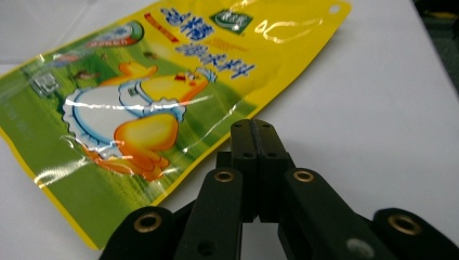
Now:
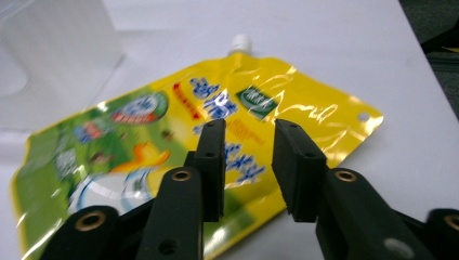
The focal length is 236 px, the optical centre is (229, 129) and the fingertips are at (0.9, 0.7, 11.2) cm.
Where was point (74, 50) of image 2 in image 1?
out of view
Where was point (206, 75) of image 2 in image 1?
[175, 5]
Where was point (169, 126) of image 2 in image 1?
[149, 48]
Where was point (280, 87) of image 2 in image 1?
[252, 4]
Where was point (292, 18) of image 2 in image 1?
out of view
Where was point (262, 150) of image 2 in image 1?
[247, 54]
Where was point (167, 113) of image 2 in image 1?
[144, 37]
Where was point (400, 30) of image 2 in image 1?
out of view
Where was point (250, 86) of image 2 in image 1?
[222, 8]
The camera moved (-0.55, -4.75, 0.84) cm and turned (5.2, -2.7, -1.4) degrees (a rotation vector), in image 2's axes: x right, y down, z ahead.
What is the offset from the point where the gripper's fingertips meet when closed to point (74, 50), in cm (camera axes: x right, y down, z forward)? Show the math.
Match in image 1: out of view, so can't triangulate
Estimated depth: about 20.2 cm
Right of the camera: about -13.4 cm
Down from the camera: about -6.9 cm
Offset = (right, down, depth) - fingertips = (-13.4, -6.9, 20.2) - (0.9, 0.7, 11.2) = (-14.3, -7.6, 9.0) cm
Between the fingers? no
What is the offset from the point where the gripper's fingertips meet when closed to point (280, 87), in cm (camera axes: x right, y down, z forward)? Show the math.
Match in image 1: (252, 4)
Lens distortion: small
Corrected for the turn = (252, 4) rotated by (-5.2, 2.7, 1.4) degrees = (265, 30)
Disparity in y = 30 - 87 = -57 px
Pixels from centre = 30 - 129 = -99 px
Depth = (focal length * move down - pixels from centre * move ahead) / disparity = (236 * (-4.75) - (-99) * 0.84) / (-57) = (-1121 - (-83.16)) / (-57) = -1037.84 / (-57) = 18.2 cm
Right of the camera = (x - centre x) * depth / focal length = (280 - 229) * 18.2 / 236 = 3.9 cm
Down from the camera = (y - centre y) * depth / focal length = (87 - 129) * 18.2 / 236 = -3.2 cm
Offset = (right, down, depth) - fingertips = (3.9, -3.2, 18.2) - (0.9, 0.7, 11.2) = (3.0, -3.9, 7.0) cm
Between the fingers? no
